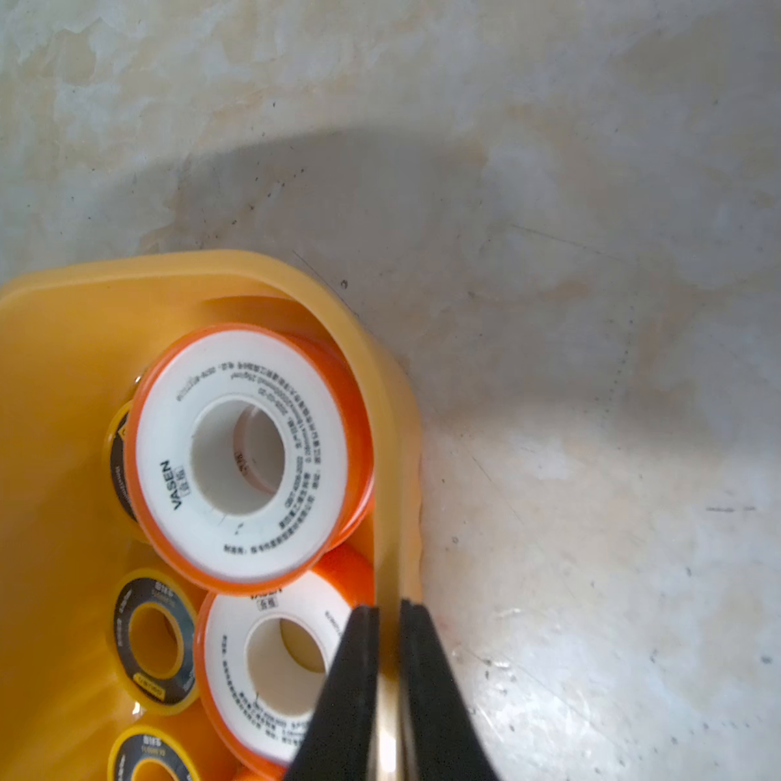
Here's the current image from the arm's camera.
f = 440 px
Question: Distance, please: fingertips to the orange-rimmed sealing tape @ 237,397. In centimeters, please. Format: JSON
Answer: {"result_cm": 6.8}

